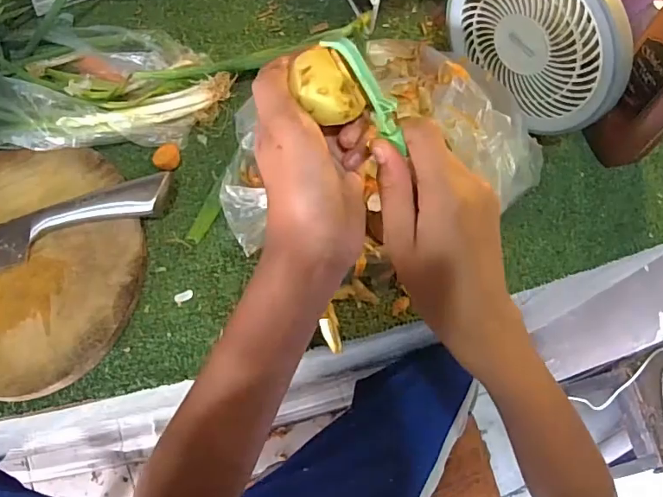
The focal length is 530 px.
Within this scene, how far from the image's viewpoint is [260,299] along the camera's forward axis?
0.285 meters

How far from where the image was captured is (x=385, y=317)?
0.434m

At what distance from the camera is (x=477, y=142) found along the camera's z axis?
40.9 cm

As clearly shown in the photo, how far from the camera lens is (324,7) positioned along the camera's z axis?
56.7 centimetres

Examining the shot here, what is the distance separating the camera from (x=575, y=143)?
0.535 m

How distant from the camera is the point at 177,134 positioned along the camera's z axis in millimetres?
466

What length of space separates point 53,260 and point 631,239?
21.87 inches

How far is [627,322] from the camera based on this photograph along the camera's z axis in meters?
0.919

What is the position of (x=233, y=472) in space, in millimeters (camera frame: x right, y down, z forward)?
(-64, 143, 316)

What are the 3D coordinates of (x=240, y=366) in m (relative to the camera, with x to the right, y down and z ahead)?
(-0.051, 0.066, 0.291)

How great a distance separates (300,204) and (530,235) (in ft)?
0.959

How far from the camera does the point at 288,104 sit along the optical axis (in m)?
0.277

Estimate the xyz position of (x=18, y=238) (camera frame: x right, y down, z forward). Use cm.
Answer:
(-26.8, -0.8, 39.7)

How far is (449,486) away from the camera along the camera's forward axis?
1.065m
